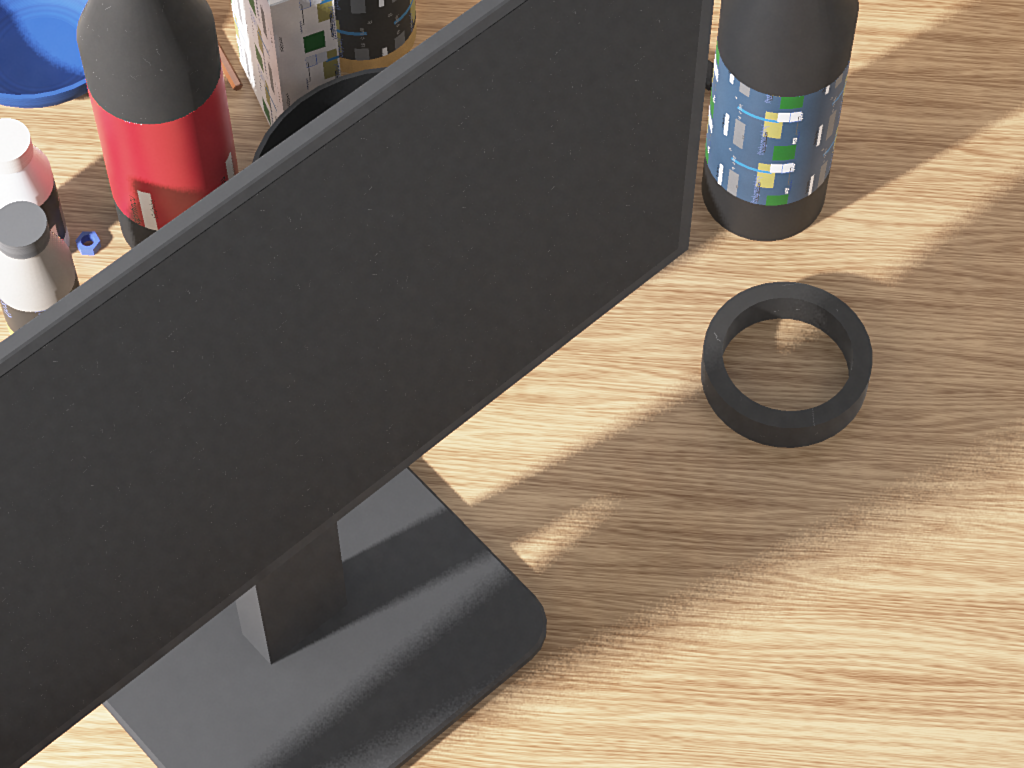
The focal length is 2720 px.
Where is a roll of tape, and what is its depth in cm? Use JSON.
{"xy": [804, 310], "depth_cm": 160.5}
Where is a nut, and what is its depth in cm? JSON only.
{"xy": [85, 238], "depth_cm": 164.2}
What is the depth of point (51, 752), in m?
1.484
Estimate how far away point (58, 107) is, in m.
1.694
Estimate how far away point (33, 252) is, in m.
1.490
